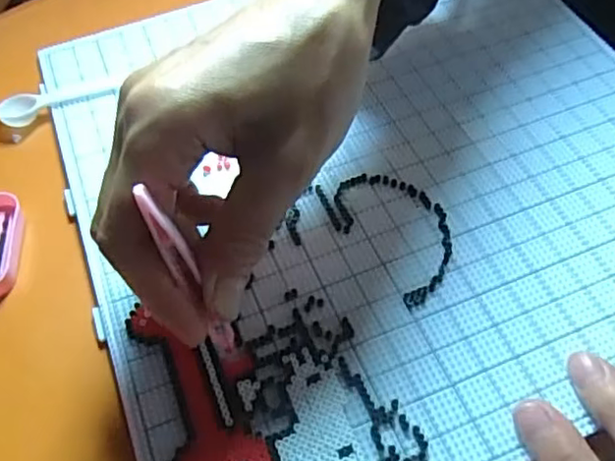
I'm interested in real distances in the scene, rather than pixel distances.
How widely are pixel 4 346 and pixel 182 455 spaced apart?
3.53 inches

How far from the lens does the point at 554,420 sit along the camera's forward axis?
218 millimetres

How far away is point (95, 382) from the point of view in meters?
0.242

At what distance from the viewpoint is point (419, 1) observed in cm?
27.1

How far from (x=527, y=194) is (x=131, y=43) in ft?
0.720

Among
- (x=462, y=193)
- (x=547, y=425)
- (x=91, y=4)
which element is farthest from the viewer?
(x=91, y=4)

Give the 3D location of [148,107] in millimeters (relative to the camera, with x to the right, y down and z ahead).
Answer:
(-47, -37, 180)

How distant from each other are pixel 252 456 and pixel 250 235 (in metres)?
0.078

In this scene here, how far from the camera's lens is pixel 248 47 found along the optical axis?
19.1 centimetres

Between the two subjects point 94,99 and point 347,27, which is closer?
point 347,27

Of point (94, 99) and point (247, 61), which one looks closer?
point (247, 61)

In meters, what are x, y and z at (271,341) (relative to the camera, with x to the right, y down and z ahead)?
(-0.014, 0.042, 0.243)

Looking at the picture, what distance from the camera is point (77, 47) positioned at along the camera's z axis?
331 mm

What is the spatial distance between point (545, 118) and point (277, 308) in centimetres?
16.2

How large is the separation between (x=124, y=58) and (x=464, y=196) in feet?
0.629

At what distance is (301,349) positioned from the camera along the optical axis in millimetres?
240

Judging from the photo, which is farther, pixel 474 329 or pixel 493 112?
pixel 493 112

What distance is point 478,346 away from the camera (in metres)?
0.244

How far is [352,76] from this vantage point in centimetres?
20.2

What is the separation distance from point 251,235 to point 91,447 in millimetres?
101

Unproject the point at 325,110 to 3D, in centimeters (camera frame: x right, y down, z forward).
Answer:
(0.5, -3.9, 20.0)

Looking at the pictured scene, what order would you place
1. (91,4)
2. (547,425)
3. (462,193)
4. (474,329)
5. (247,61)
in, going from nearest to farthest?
(247,61) < (547,425) < (474,329) < (462,193) < (91,4)

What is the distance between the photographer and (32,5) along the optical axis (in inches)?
13.94
